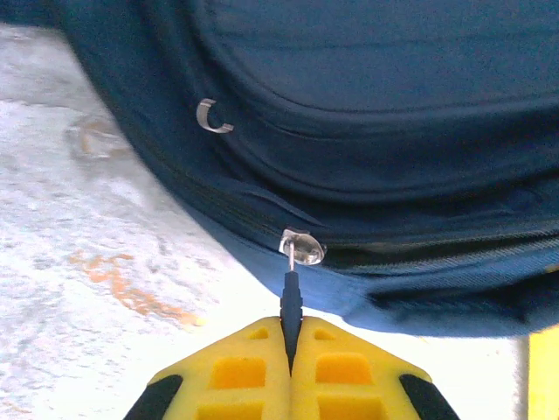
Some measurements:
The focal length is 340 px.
### Estimate how far from the lens the spot at pixel column 284, row 136 is.
(a) 14.9 centimetres (b) 9.4 centimetres
(a)

### Say how much deeper the spot at pixel column 93, row 276 sits than the spot at pixel column 182, row 380.
(a) 21.1 centimetres (b) 4.6 centimetres (c) 9.8 centimetres (d) 2.1 centimetres
(c)

### Depth reading at the spot at pixel column 301, row 127?
(a) 14.7 centimetres (b) 26.4 centimetres
(a)

